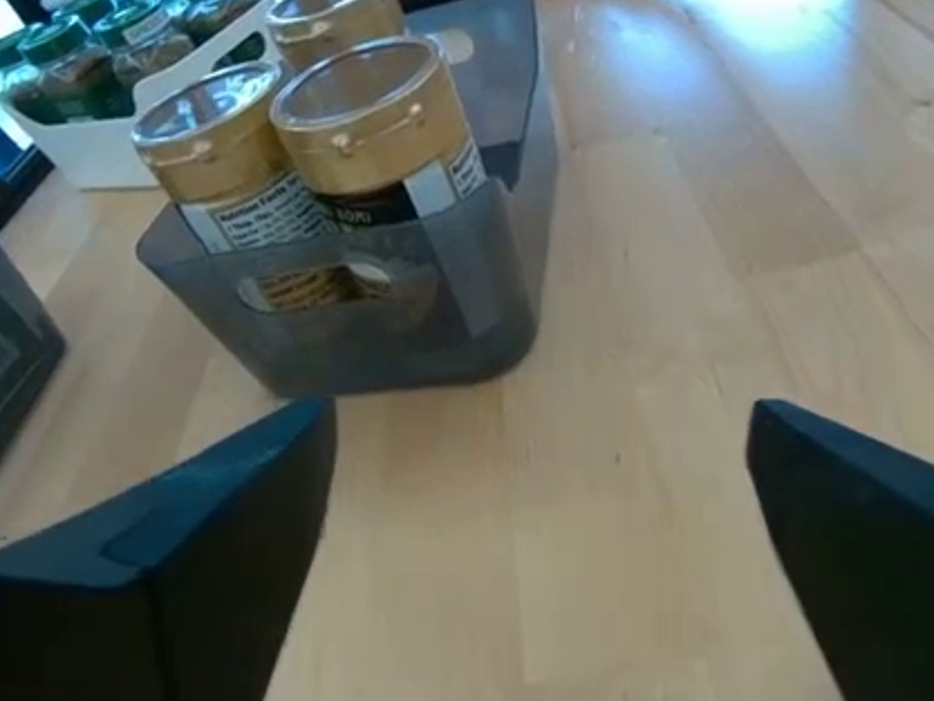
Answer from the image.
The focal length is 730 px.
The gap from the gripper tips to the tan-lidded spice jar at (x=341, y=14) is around 24 centimetres.
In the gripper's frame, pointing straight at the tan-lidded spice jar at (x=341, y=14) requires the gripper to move up.
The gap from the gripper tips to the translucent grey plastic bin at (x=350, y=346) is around 17 centimetres.
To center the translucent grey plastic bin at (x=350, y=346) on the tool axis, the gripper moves 6 centimetres left and 5 centimetres down.
